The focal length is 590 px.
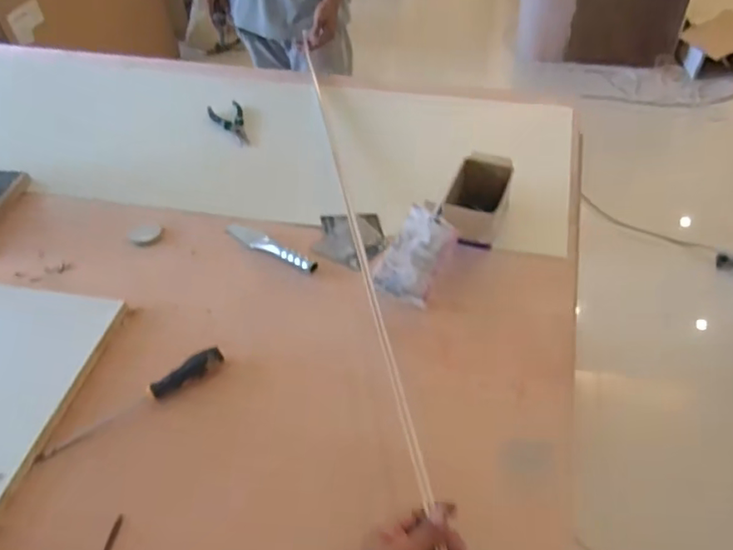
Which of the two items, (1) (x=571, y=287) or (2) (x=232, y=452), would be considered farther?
(1) (x=571, y=287)

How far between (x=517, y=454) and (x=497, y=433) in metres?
0.037

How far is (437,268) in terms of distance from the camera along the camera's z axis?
2.871 ft

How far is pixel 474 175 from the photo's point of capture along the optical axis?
980 mm

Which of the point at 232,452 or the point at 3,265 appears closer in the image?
the point at 232,452

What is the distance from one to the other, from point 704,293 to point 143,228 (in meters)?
1.797

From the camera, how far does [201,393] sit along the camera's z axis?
31.95 inches

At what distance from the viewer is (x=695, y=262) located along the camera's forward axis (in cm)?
196.5

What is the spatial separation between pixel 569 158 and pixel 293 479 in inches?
30.33

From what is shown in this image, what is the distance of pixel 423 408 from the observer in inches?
30.38

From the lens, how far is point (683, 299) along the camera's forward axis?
2012 millimetres

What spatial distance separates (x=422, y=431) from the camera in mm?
753

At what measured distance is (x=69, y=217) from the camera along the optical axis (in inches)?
42.02

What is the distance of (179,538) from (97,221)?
1.908ft

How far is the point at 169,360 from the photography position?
33.05 inches

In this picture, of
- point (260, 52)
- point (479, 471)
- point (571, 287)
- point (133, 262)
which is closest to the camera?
point (479, 471)

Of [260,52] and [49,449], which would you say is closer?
[49,449]

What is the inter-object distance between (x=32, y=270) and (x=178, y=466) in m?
0.478

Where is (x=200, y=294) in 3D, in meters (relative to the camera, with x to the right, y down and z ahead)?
(-0.255, 0.032, 0.934)

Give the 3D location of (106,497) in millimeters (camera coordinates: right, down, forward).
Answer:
(-315, 272, 731)

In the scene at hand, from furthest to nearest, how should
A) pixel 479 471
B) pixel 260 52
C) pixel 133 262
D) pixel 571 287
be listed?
pixel 260 52, pixel 133 262, pixel 571 287, pixel 479 471

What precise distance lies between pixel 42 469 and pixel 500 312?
0.639 m

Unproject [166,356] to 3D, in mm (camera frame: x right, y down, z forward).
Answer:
(-278, 116, 844)
